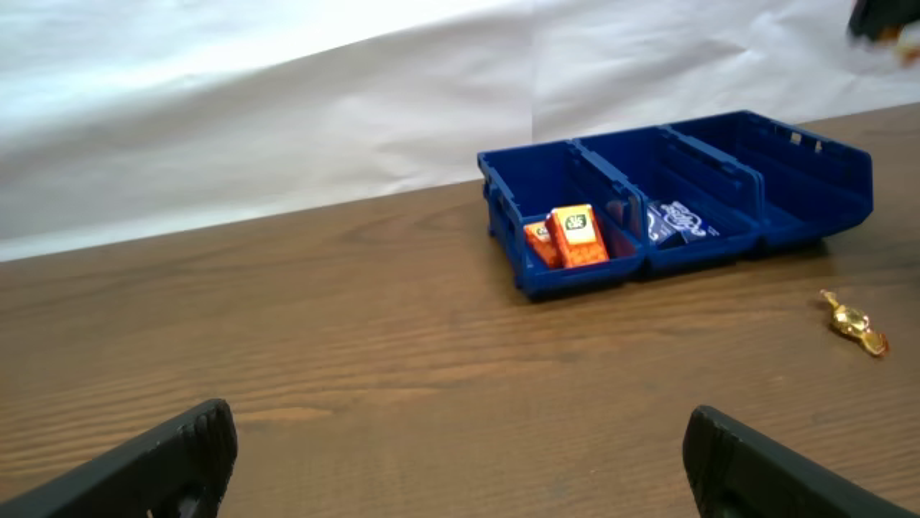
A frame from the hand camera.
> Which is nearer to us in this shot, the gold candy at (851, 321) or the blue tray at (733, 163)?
the gold candy
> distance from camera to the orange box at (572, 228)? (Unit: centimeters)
39 centimeters
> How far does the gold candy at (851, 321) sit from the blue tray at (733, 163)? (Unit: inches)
6 inches
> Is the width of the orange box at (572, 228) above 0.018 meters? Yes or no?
yes
